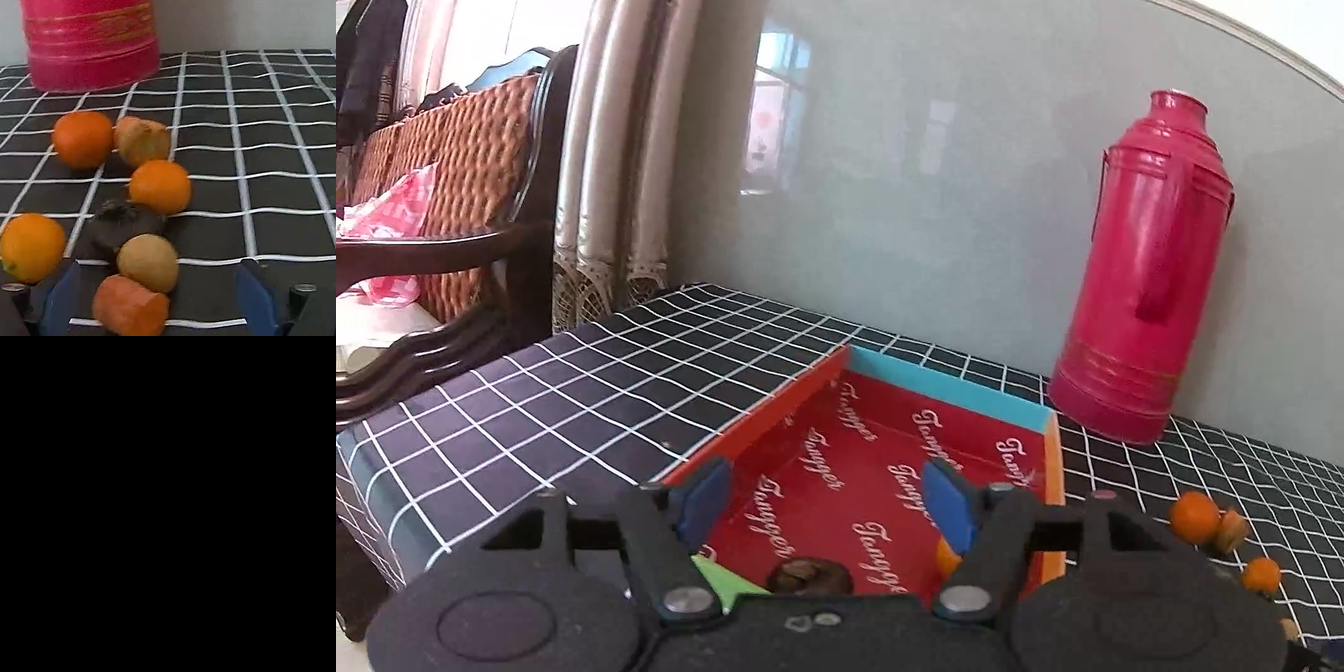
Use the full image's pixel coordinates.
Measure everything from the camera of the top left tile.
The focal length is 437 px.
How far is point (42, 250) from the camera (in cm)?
18.8
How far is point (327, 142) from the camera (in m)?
0.299
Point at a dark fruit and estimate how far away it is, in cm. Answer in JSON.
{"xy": [126, 221], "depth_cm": 20.1}
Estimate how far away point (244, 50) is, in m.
0.537
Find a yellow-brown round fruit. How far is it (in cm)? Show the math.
Location: (148, 261)
Edge pixels: (122, 246), (178, 275)
Size in pixels = √((178 - 122)² + (275 - 246)²) = 63 px
True size ≈ 2.6 cm
Distance from the camera = focal length · true size / size in pixels = 437 · 2.6 / 63 = 18.0 cm
